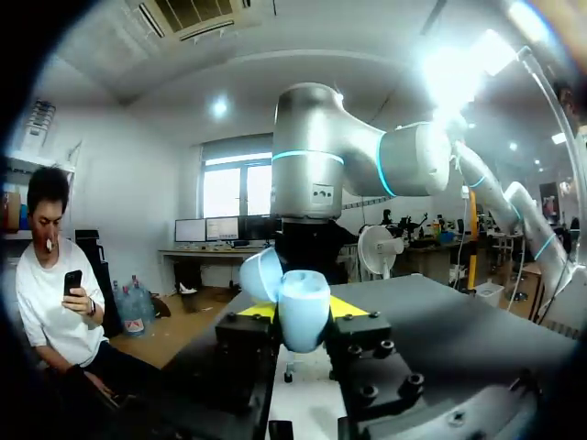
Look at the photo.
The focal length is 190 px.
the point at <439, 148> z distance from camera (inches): 7
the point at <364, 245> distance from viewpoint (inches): 47
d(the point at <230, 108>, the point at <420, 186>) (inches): 110
